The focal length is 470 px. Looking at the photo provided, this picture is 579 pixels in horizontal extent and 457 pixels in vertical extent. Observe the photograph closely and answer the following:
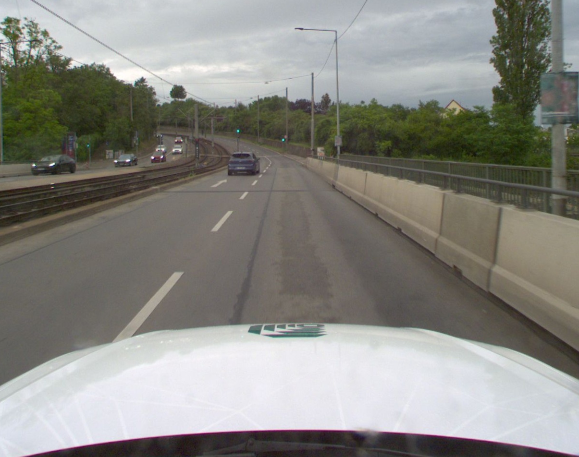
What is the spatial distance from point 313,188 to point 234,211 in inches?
263

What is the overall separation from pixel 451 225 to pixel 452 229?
5 centimetres

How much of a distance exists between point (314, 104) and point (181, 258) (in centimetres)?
5469

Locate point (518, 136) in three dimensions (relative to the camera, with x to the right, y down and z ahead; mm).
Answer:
(21323, -8559, 43064)

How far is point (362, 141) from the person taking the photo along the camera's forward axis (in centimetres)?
4239

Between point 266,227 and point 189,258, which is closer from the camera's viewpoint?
point 189,258

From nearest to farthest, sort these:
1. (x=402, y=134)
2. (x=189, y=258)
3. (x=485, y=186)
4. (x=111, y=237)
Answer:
(x=189, y=258) → (x=111, y=237) → (x=485, y=186) → (x=402, y=134)

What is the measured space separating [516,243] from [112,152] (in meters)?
78.0

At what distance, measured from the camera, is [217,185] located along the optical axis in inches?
784

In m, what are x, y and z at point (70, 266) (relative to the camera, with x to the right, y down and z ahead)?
(-2.96, 0.49, 6.40)

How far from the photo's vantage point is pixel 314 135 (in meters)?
65.5

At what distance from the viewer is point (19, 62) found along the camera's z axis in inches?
1895

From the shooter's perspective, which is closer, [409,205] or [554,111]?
[554,111]

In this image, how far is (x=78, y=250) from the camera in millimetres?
7284

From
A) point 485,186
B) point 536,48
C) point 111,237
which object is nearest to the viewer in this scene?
point 111,237

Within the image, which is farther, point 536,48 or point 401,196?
point 536,48

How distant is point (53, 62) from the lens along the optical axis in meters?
72.0

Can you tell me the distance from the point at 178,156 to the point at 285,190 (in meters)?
54.6

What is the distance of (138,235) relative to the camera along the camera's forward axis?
8.50 m

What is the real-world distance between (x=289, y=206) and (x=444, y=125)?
4236cm

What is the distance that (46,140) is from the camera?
42.7m

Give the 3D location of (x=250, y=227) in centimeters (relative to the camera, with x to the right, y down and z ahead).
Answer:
(-78, -5, 919)

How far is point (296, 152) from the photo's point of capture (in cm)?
7704
